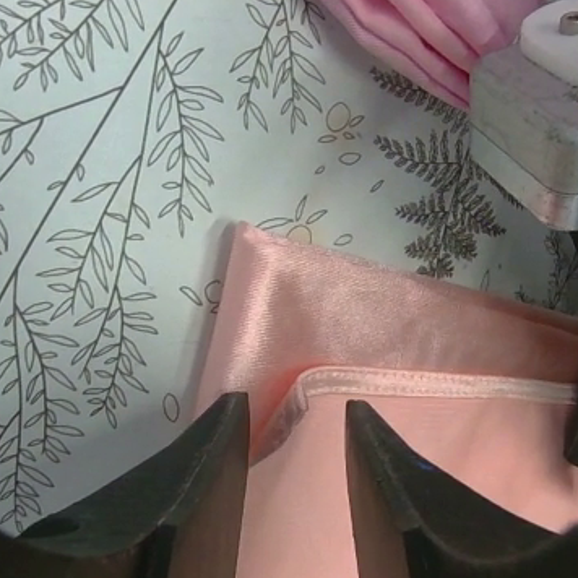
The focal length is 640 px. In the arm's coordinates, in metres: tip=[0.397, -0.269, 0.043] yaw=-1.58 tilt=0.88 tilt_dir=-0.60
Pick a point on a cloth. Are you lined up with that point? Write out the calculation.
Cloth: at (431, 5)
Where the gripper would land, going straight down: (281, 406)
Offset right in the picture ~ 0.033 m
Offset up in the picture ~ 0.093 m
Picture right, in the arm's axes = (cos(yaw), sin(yaw)) = (cos(-1.58), sin(-1.58)) = (-0.009, -1.000)
Picture up, in the arm's axes = (-sin(yaw), cos(yaw)) = (1.000, -0.009)
Move = offset right * picture right + offset up * picture up = 0.033 * (-0.009, -1.000) + 0.093 * (1.000, -0.009) = (0.093, -0.034) m
Target = tip + move = (0.397, -0.269) + (0.093, -0.034) = (0.490, -0.303) m
Length of the move = sqrt(0.093**2 + (-0.034)**2) = 0.099 m
Lined up (within 0.02 m)? 0.099 >= 0.02, so no
